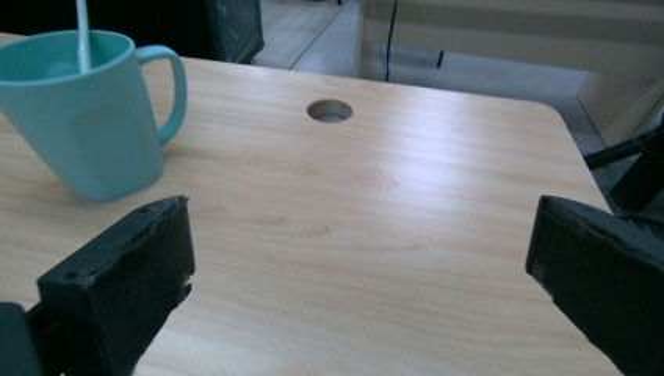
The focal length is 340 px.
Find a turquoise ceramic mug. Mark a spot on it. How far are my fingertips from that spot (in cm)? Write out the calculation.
Where the fingertips would meet: at (358, 207), depth ≈ 11.2 cm
Turquoise ceramic mug: at (79, 113), depth ≈ 20.6 cm
Forward = object depth - fingertip depth = 20.6 - 11.2 = 9.4 cm
Right of the fingertips ≈ -16.3 cm
Down from the fingertips ≈ -5.2 cm
Total distance = sqrt(forward^2 + right^2 + down^2) = sqrt(9.4^2 + (-16.3)^2 + (-5.2)^2) = 19.5 cm
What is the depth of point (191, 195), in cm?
26.7
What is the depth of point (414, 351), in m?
0.184
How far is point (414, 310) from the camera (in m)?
0.202
